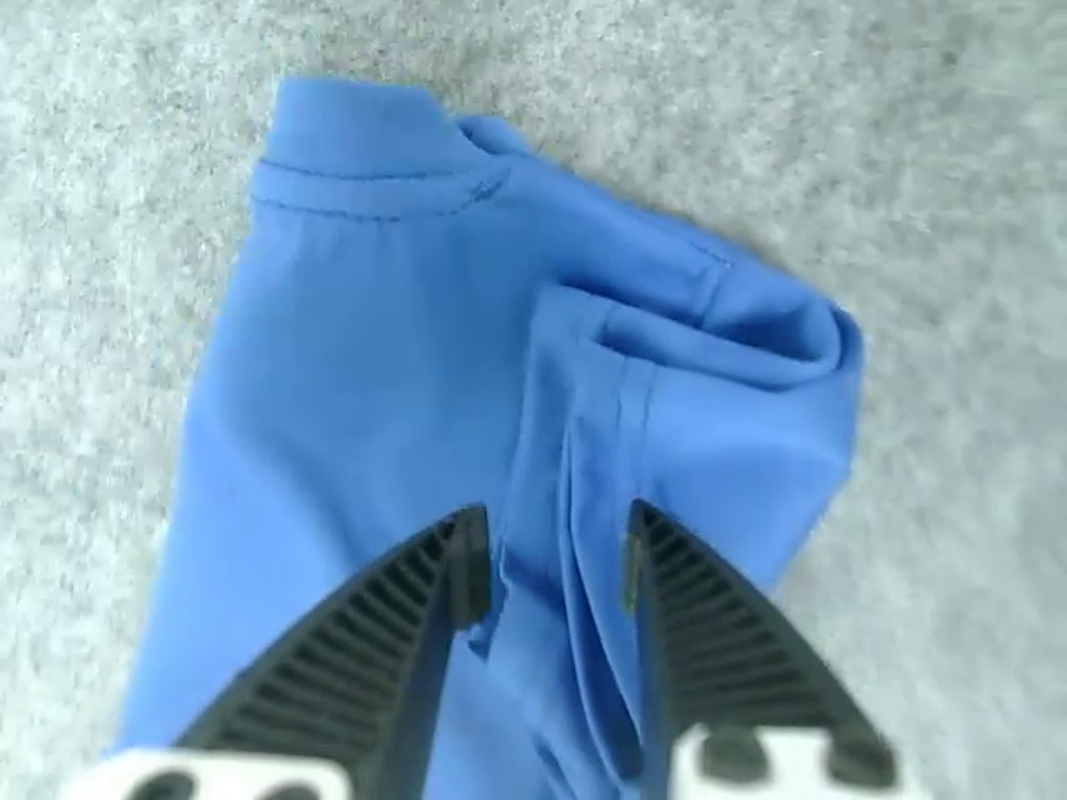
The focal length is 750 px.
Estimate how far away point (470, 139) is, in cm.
16.8
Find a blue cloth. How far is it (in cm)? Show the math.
Location: (457, 325)
Opposite edges: (188, 401), (808, 531)
Size in pixels = √((808 − 188)² + (531 − 401)²) = 633 px
Real size ≈ 13.9 cm
Depth = focal length × real size / size in pixels = 750 × 13.9 / 633 = 16.5 cm
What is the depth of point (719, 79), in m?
0.172
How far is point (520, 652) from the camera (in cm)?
18.0
